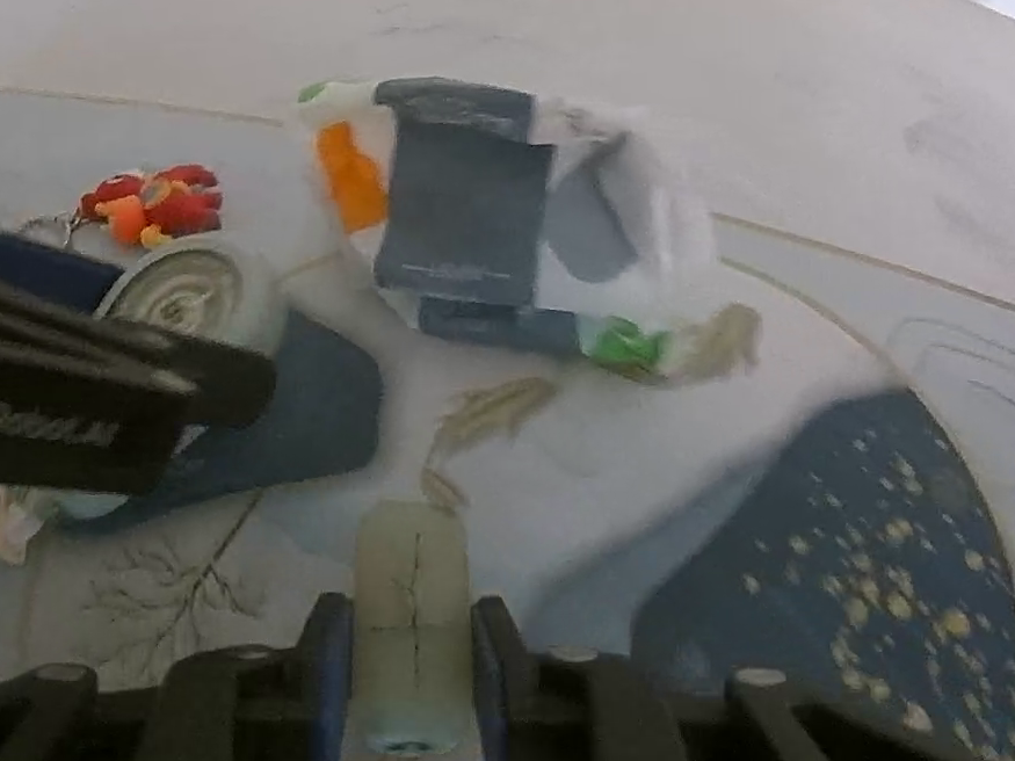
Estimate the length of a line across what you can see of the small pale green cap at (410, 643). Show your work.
True span ≈ 4.4 cm
Edges: (410, 500), (410, 758)
Apparent span = 758 - 500 = 258 px
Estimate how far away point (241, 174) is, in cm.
29.4
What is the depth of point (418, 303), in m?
0.23
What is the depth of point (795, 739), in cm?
7.4
